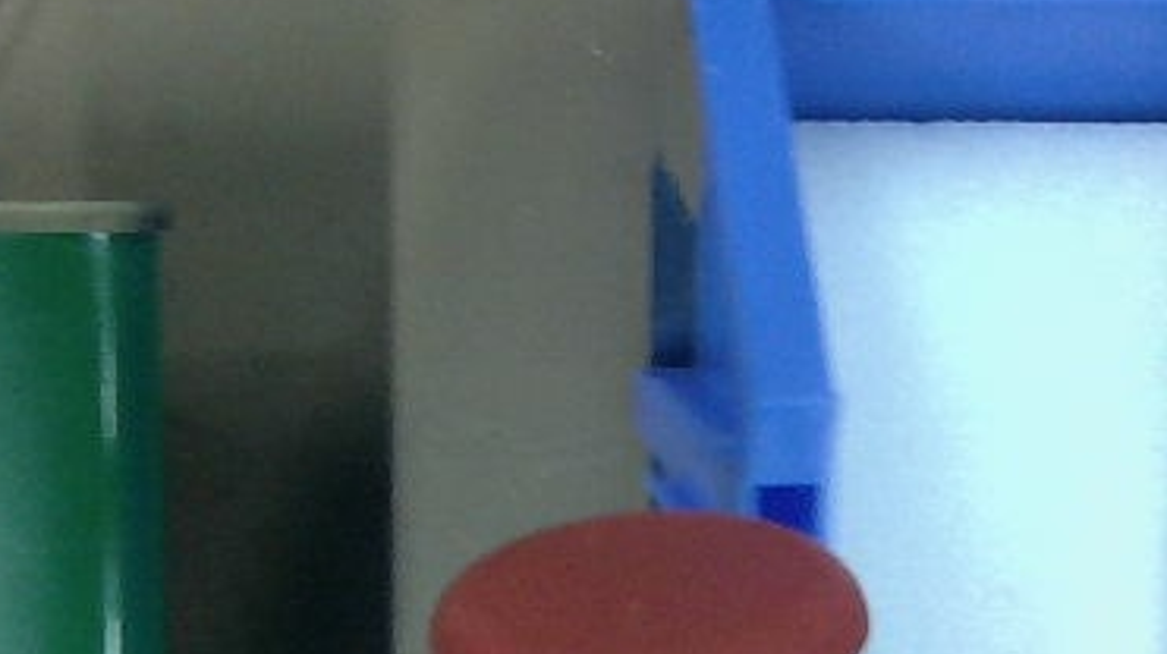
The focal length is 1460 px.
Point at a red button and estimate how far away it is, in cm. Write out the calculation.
Position in the image: (633, 636)
Opposite edges: (432, 639), (863, 639)
Size in the image = 863 − 432 = 431 px
Physical size ≈ 4.0 cm
Distance from the camera = focal length × physical size ÷ size in the image = 1460 × 4.0 ÷ 431 = 13.5 cm
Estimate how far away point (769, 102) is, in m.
0.223
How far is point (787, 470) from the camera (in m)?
0.185
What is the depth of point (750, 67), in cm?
22.9
